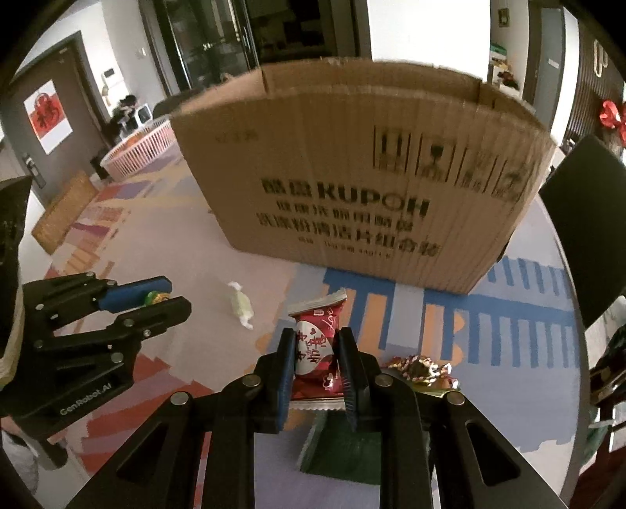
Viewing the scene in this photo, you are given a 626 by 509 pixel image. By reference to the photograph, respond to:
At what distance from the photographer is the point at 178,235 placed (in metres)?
0.271

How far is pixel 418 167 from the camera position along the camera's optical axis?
101mm

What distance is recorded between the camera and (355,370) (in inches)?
3.12

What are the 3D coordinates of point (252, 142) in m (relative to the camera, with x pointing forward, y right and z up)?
(0.119, -0.036, 0.072)

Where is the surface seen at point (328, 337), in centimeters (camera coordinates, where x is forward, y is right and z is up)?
(10.8, 0.6, -3.1)

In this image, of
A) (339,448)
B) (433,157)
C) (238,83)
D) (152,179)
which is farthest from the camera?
(152,179)

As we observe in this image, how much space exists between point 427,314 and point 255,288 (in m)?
0.149

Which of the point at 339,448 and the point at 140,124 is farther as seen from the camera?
the point at 140,124

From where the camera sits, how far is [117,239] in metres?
0.298

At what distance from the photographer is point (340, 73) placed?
0.176 meters

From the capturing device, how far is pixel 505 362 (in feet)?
0.460

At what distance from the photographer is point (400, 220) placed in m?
0.135

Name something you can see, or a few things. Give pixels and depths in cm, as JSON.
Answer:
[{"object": "pale sweet", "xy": [241, 305], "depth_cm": 18.8}, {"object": "red packet", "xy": [316, 349], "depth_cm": 10.4}]

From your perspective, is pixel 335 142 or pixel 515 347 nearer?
pixel 335 142

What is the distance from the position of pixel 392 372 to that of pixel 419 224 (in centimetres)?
10.0

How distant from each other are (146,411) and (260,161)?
22.8 cm

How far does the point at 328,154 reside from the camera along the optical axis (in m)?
0.113

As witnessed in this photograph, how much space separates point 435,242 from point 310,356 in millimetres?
103
